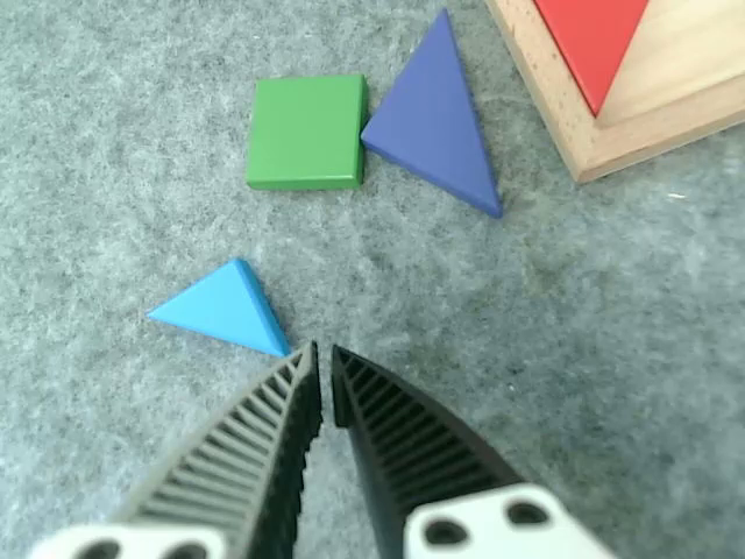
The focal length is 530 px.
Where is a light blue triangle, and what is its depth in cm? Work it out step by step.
Pixel: (222, 308)
Endpoints: (217, 338), (241, 259)
Span in pixels = sqrt((241 - 217)^2 + (338 - 259)^2) = 83 px
True span: about 2.6 cm
Depth = focal length * true span / span in pixels = 530 * 2.6 / 83 = 16.6 cm
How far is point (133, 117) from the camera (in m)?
0.198
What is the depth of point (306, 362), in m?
0.122
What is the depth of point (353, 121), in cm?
16.8
